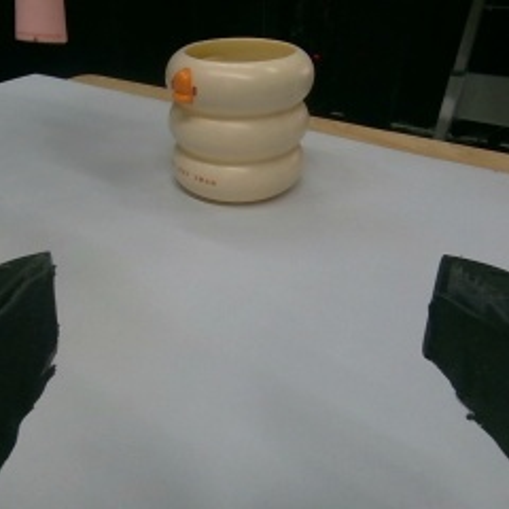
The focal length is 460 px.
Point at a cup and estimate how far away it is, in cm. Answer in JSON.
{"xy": [240, 79], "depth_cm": 28.6}
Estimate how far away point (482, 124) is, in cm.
153.2
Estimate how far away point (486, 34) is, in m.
1.476
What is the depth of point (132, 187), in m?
0.368
